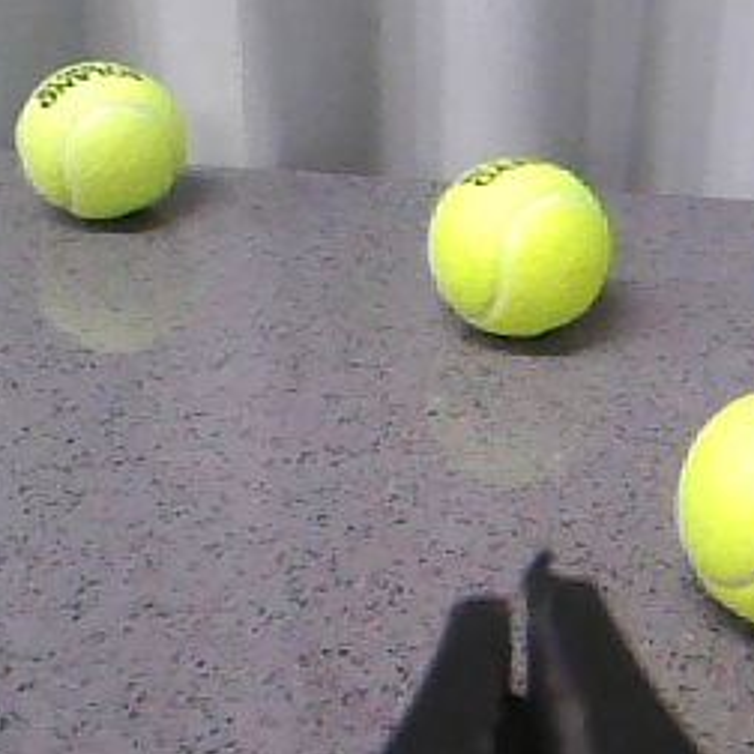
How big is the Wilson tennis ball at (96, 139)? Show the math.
Actual size ≈ 6.8 cm
Endpoints: (16, 139), (184, 139)
Apparent size = 184 - 16 = 168 px
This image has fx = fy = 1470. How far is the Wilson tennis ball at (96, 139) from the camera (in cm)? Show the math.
Distance from the camera = focal length * actual size / apparent size = 1470 * 6.8 / 168 = 59.5 cm
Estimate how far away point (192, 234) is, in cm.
63.7
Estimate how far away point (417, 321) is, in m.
0.569
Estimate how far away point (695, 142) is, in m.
0.710
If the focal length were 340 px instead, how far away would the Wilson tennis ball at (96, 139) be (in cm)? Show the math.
Distance from the camera = focal length * actual size / apparent size = 340 * 6.8 / 168 = 13.8 cm
